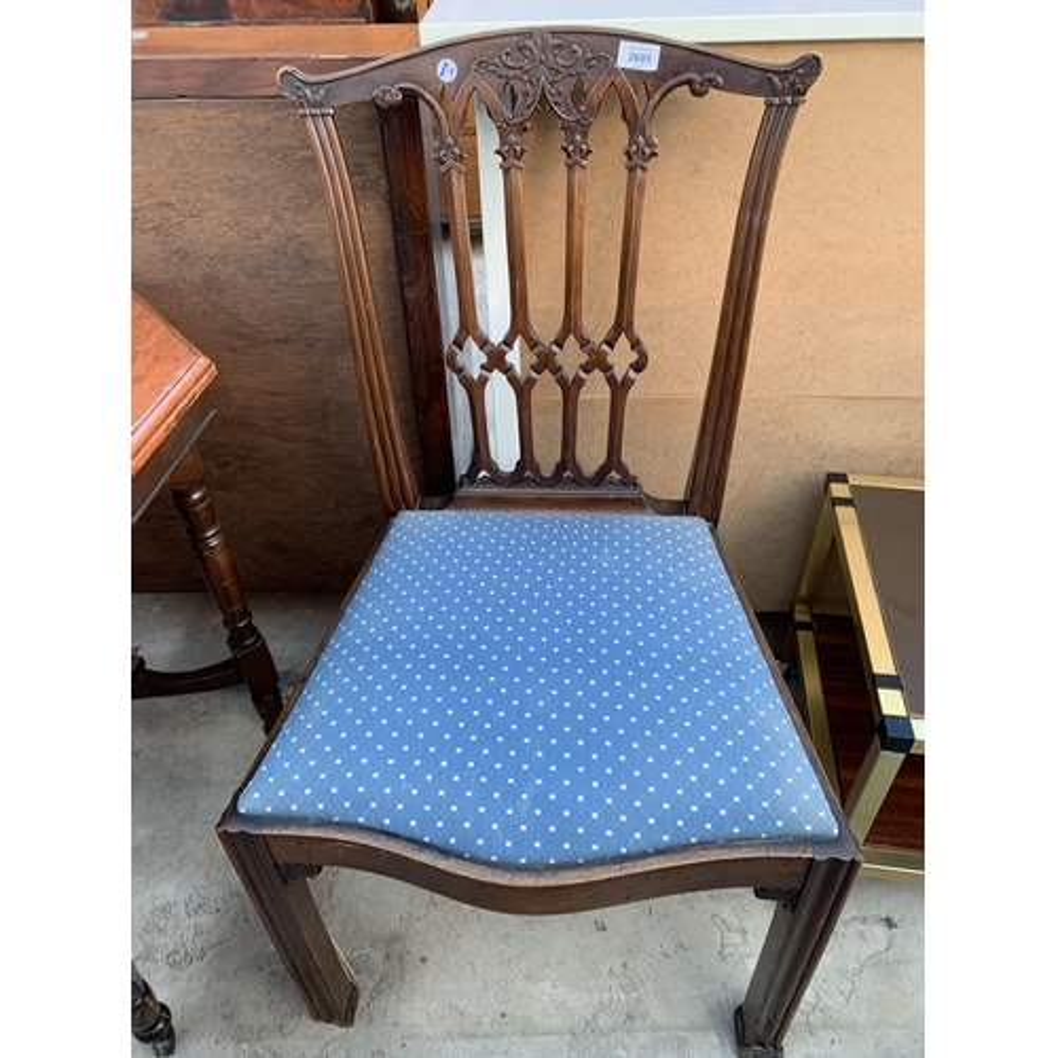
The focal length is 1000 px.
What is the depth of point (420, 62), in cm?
100.4
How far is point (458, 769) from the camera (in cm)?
88.3
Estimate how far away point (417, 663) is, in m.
0.96
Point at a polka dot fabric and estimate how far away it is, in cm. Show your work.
Position in the image: (544, 697)
Endpoints: (303, 692), (786, 709)
Size in the image = sqrt((786 - 303)^2 + (709 - 692)^2) = 483 px
Actual size: about 44.5 cm
Distance from the camera = focal length * actual size / size in the image = 1000 * 44.5 / 483 = 92.1 cm
